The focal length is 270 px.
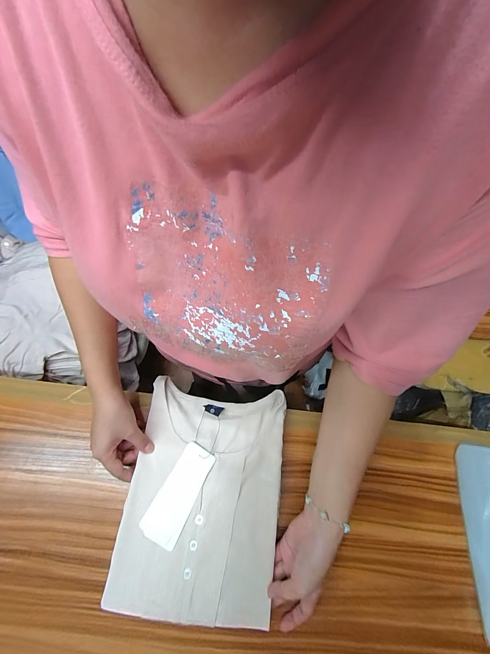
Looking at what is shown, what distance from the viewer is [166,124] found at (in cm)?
12.4

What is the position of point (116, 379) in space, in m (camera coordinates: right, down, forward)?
(-0.177, 0.073, 0.374)

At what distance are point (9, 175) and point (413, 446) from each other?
1422 mm

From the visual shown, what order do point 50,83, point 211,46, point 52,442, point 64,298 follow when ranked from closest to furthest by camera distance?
point 211,46 → point 50,83 → point 64,298 → point 52,442

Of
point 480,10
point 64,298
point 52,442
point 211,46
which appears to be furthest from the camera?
point 52,442

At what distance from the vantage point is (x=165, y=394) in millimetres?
433

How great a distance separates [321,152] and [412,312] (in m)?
0.159

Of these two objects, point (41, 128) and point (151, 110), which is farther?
point (41, 128)

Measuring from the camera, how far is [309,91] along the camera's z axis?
0.374ft

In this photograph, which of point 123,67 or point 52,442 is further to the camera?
point 52,442

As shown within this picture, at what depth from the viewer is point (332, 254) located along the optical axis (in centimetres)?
16.1

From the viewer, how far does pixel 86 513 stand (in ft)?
1.262

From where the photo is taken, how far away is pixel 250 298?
190 mm

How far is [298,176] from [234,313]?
10.2 cm

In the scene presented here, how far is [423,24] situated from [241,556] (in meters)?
0.473

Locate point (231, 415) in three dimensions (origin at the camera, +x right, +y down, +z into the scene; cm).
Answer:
(-2.0, 13.6, 41.7)

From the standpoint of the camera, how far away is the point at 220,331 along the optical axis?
23.1 centimetres

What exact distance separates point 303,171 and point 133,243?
0.130 meters

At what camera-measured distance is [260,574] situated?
13.26 inches

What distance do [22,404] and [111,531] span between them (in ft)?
0.824

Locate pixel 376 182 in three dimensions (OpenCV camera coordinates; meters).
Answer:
(0.065, -0.071, 0.133)

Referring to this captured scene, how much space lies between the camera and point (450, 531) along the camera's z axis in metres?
0.386

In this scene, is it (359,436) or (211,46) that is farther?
(359,436)
